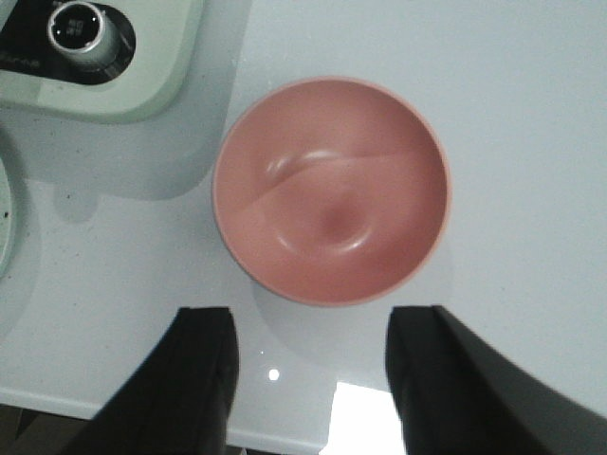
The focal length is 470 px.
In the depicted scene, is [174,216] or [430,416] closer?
[430,416]

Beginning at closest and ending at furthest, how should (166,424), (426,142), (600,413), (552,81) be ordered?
1. (166,424)
2. (426,142)
3. (600,413)
4. (552,81)

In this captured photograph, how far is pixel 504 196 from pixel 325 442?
7.94 inches

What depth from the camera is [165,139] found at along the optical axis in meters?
0.332

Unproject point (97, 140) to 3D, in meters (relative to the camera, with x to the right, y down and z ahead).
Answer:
(-0.144, -0.054, 0.333)

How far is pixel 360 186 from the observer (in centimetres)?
30.9

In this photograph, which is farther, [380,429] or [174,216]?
[174,216]

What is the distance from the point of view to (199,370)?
0.086 meters

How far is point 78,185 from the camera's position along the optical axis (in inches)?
12.93

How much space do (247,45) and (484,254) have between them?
8.77 inches

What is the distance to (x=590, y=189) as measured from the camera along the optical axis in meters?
0.322

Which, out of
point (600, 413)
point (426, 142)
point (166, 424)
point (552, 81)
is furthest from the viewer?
point (552, 81)

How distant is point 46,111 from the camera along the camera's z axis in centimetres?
28.3

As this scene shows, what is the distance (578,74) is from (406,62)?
0.397 ft

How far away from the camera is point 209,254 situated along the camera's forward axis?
1.052ft

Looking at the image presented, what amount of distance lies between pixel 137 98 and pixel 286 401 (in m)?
0.211

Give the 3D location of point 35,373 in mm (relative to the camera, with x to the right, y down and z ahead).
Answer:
(-175, 103, 311)

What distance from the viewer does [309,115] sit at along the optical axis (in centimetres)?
29.0

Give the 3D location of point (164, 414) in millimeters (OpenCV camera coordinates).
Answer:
(-22, 32, 75)

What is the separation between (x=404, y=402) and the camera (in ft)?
0.307

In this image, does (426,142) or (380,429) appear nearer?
(426,142)

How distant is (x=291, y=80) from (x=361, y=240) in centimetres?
12.7

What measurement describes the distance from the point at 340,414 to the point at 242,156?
0.583ft
